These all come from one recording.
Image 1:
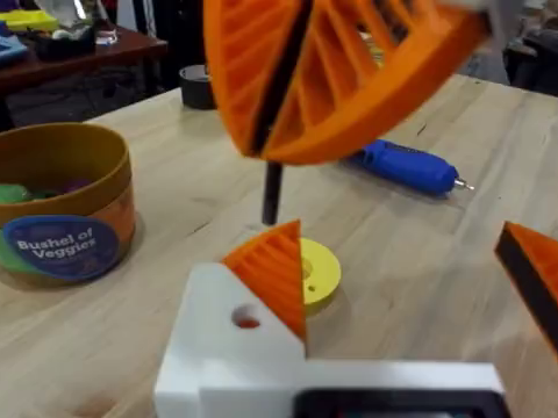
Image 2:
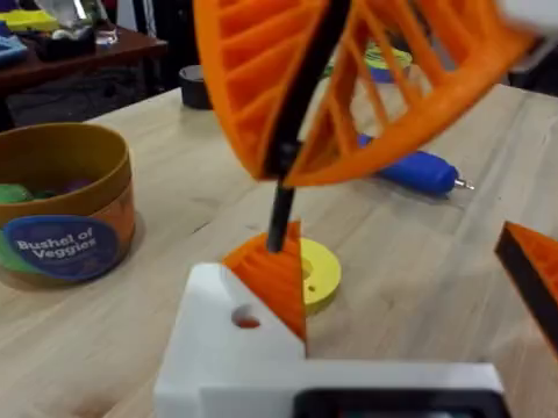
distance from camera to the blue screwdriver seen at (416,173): 50.5 centimeters
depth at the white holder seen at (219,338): 10.6 centimeters
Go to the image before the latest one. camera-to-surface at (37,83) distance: 122.8 centimeters
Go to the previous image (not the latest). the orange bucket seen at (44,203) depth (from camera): 32.3 centimeters
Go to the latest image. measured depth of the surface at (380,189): 52.3 centimeters
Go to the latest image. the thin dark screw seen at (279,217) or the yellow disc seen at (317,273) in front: The thin dark screw
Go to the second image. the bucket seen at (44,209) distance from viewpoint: 32.6 centimeters
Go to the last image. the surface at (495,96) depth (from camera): 80.1 centimeters
